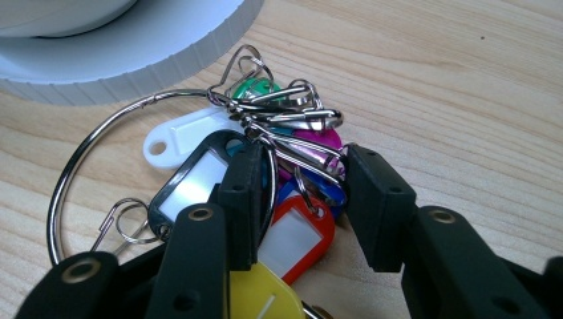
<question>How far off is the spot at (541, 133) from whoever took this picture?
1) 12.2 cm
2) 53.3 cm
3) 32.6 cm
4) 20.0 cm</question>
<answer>1) 12.2 cm</answer>
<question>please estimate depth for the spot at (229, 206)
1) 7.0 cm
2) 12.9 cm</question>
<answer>1) 7.0 cm</answer>
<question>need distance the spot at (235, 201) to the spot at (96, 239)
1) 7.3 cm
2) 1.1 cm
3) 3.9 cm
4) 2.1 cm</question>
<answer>1) 7.3 cm</answer>
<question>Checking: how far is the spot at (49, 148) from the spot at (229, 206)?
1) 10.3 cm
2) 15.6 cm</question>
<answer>1) 10.3 cm</answer>
